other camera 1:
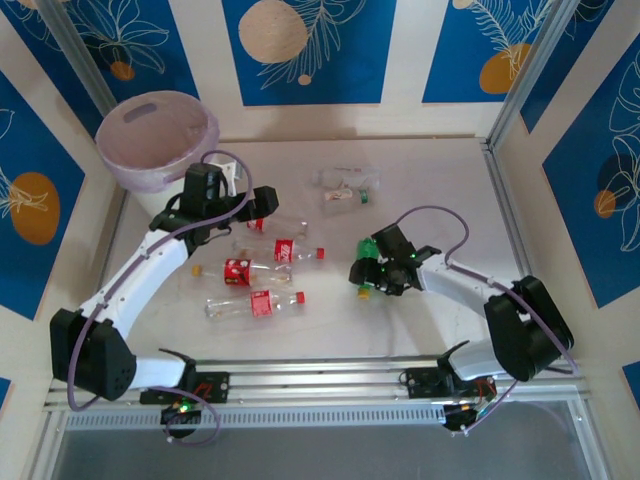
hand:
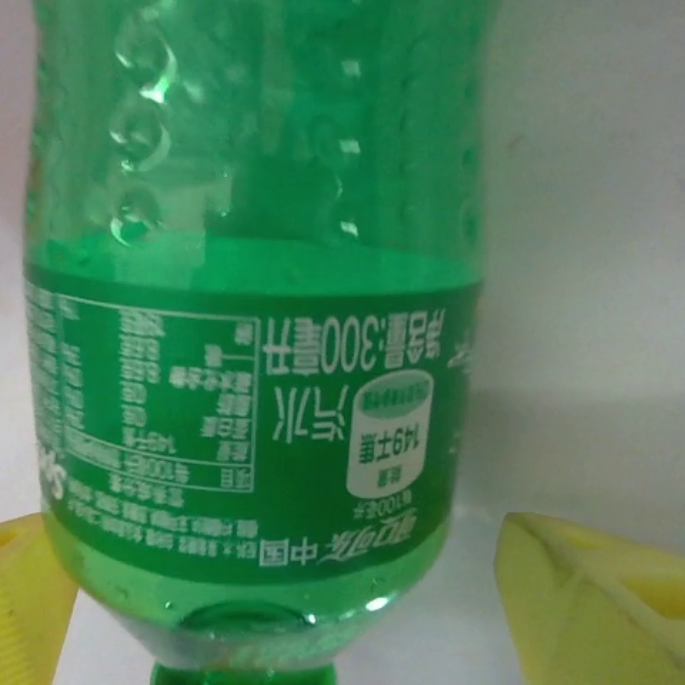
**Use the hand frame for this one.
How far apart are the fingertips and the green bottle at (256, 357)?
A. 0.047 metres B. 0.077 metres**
A.

